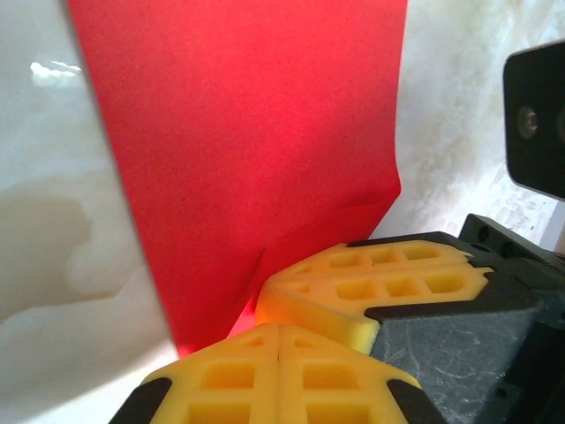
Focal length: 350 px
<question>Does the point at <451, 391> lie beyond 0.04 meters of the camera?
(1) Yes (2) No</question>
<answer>(1)</answer>
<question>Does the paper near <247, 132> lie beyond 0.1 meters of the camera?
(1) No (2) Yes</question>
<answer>(1)</answer>
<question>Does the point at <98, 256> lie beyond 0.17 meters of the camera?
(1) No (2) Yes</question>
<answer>(1)</answer>
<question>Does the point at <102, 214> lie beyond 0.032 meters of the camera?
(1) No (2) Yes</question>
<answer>(2)</answer>
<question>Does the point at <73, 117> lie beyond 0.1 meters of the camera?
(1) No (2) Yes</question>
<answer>(1)</answer>
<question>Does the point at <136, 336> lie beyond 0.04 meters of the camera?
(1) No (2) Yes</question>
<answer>(2)</answer>
